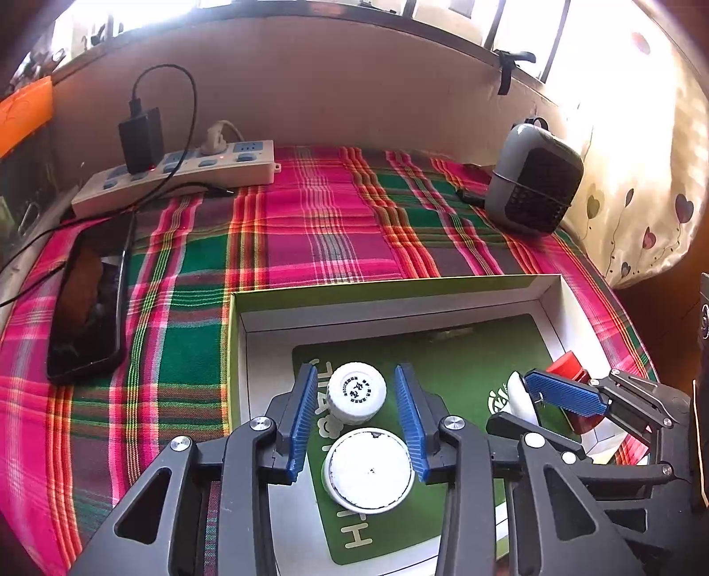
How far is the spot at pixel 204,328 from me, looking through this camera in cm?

14.3 cm, roughly.

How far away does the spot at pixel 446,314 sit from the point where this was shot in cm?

Around 17.5 cm.

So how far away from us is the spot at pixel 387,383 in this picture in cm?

That's 14.3 cm.

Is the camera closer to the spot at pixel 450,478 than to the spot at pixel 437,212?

yes

